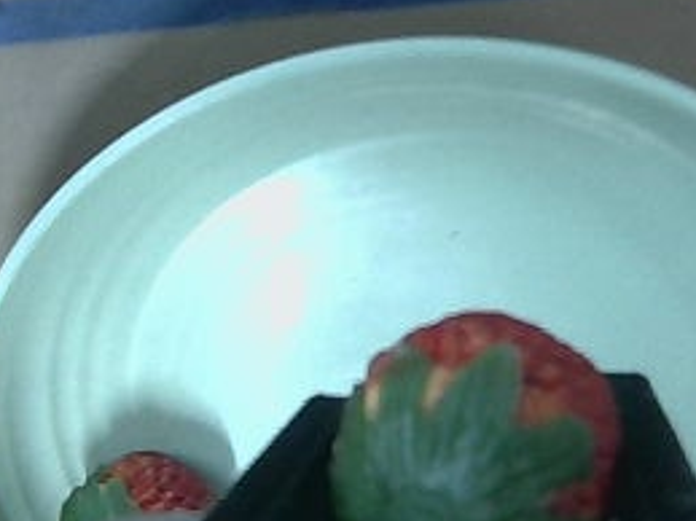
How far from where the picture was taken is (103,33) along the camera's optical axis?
0.790ft

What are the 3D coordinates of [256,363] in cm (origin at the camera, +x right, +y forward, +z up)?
(-1.9, 27.2, -2.2)

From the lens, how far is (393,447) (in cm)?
13.2

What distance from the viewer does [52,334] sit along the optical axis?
0.256 m

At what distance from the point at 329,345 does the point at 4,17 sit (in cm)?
9.4

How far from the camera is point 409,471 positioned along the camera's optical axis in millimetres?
130

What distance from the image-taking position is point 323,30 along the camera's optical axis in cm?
23.9

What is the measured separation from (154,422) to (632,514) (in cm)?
16.5

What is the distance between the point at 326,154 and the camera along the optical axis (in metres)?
0.241

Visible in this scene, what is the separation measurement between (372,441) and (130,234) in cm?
12.3

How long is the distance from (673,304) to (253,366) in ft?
0.292

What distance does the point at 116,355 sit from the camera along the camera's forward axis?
10.46 inches

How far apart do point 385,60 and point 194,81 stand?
4.7 centimetres

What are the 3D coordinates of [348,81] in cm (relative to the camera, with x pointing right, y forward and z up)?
(0.0, 22.4, 3.2)

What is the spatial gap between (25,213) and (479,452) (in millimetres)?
160

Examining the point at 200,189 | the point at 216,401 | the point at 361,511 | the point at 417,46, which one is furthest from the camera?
the point at 216,401

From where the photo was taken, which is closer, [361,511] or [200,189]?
[361,511]

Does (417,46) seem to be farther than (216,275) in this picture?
No

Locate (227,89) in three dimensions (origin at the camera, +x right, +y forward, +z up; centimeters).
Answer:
(-2.1, 21.8, 3.0)

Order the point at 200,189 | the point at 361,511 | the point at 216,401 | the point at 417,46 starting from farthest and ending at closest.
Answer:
the point at 216,401
the point at 200,189
the point at 417,46
the point at 361,511

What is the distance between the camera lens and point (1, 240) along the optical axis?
0.266 metres

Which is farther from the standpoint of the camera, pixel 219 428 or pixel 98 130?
pixel 219 428

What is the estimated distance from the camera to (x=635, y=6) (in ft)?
0.770
